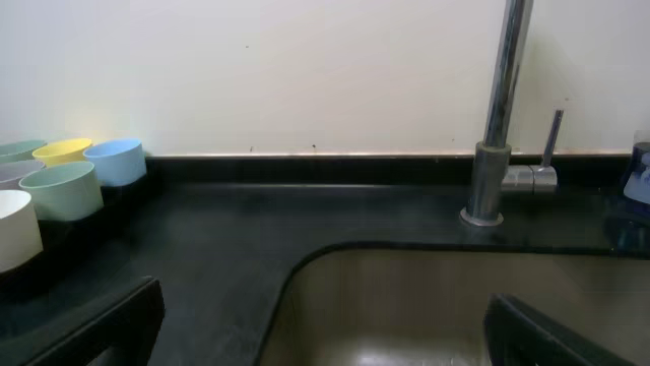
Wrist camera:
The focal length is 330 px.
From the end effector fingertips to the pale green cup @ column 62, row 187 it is 414 millimetres.
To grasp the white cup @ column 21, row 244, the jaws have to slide left.
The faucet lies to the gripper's right.
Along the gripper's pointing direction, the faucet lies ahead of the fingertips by 269 millimetres.
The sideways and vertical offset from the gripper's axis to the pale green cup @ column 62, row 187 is 307 millimetres to the left and 108 millimetres down.
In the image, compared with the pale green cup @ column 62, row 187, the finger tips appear lower.
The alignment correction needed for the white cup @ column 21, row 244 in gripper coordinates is 310 millimetres to the left and 137 millimetres down.
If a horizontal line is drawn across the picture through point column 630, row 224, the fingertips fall below it.
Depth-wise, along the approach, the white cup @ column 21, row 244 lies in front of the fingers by 188 millimetres.
